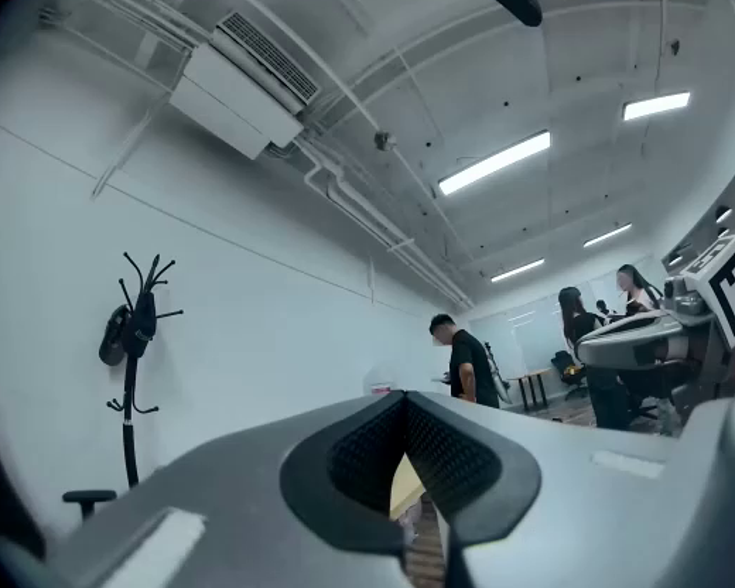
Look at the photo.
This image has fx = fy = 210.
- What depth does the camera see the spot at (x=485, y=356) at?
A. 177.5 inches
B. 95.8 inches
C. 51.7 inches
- C
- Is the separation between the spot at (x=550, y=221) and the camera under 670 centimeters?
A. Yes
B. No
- A
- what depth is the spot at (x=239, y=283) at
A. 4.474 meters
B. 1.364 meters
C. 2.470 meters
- B
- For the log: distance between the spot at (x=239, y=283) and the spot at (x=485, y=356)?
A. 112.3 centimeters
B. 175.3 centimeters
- B
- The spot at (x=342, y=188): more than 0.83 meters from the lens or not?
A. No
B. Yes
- B
